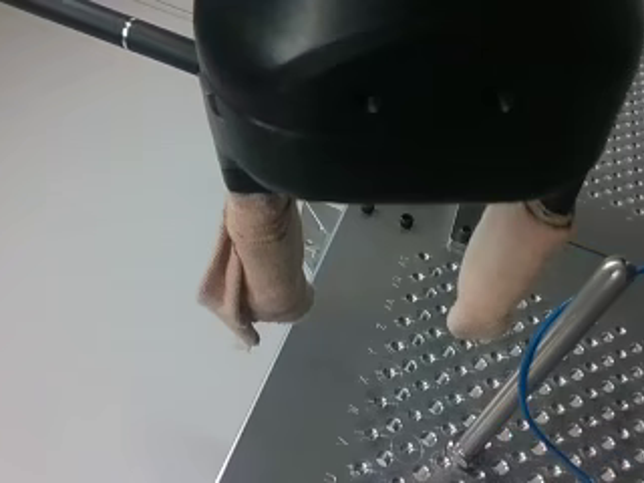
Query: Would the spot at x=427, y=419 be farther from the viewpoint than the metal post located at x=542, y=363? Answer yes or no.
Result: yes
